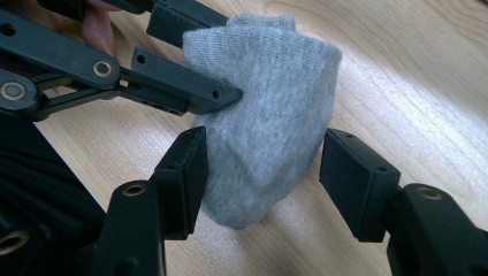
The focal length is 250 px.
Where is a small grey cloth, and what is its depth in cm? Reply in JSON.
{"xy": [266, 130], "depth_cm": 7.7}
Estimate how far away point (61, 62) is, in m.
0.07
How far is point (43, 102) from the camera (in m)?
0.08
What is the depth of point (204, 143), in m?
0.09
